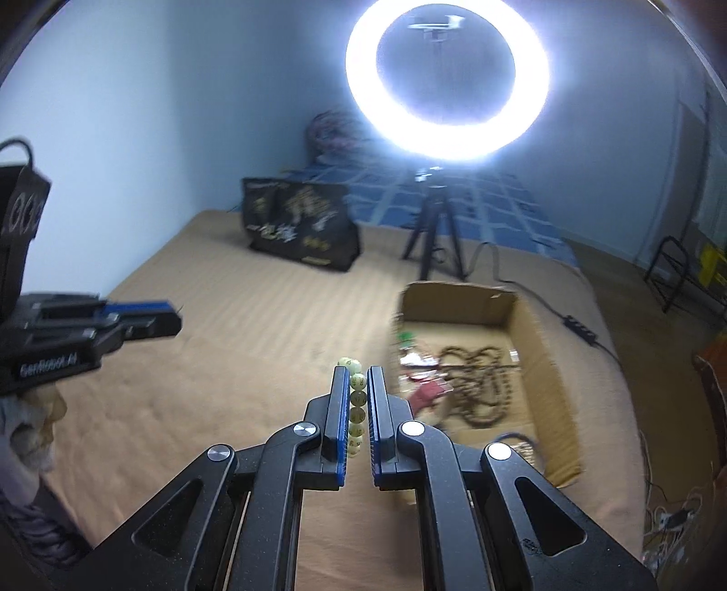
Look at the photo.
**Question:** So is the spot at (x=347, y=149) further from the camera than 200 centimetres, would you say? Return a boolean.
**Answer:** False

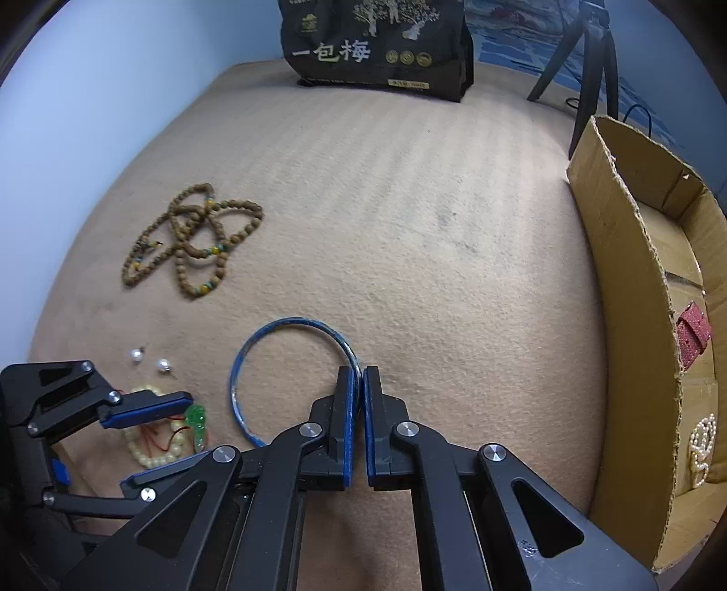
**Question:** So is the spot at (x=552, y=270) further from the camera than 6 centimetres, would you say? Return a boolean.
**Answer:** True

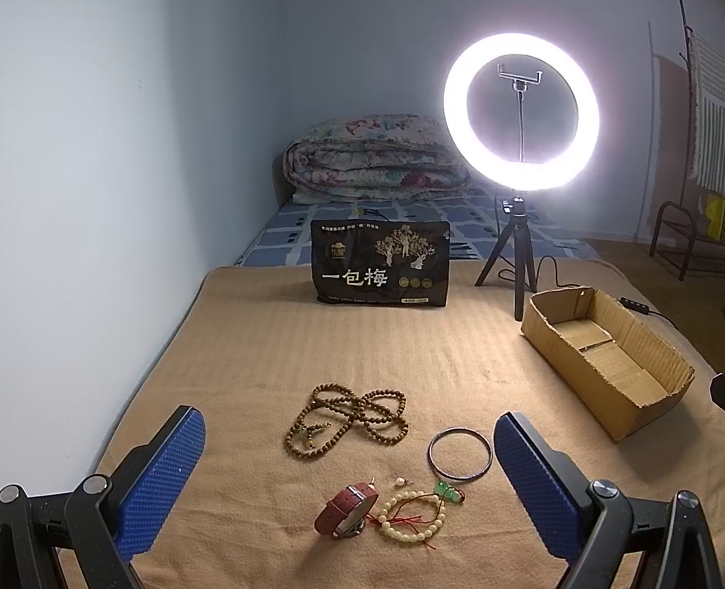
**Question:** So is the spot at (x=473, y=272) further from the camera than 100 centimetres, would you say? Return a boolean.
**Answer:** False

